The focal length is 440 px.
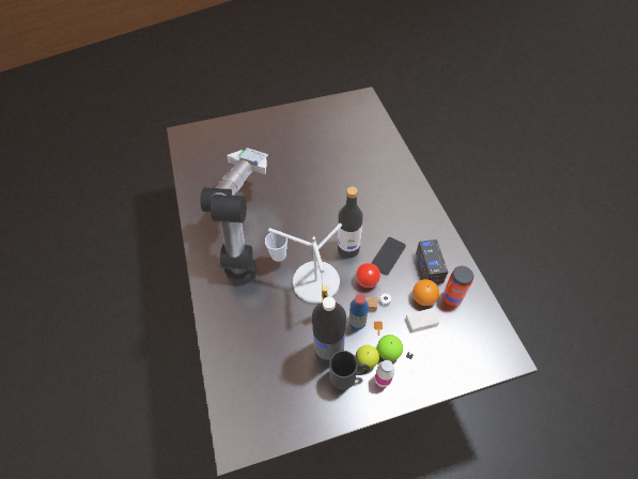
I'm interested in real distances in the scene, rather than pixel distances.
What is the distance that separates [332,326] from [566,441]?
1254 millimetres

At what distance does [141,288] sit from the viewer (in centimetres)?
214.1

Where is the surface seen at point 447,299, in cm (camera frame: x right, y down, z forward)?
(40.0, 18.9, 137.6)

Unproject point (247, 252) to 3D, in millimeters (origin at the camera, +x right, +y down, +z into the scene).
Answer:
(-219, 41, 1365)

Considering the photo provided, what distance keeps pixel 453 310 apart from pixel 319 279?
0.436 metres

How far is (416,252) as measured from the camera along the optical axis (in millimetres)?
1497

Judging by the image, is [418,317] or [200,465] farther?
[200,465]

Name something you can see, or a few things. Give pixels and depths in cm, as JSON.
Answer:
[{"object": "bottle", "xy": [385, 373], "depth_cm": 118.2}, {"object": "phone", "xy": [388, 255], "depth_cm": 149.5}, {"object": "mug", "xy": [345, 368], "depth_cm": 128.0}]

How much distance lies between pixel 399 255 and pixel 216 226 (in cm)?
65.2

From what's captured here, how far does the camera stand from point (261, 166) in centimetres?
150.1

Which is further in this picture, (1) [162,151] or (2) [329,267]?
(1) [162,151]

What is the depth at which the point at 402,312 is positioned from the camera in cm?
138.1

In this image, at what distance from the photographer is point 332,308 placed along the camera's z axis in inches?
41.82

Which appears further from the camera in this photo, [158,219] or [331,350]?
[158,219]

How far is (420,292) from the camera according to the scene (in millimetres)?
1345

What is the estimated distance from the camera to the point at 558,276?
212.8 cm

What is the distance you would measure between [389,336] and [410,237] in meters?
0.410

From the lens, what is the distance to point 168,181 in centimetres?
253.4
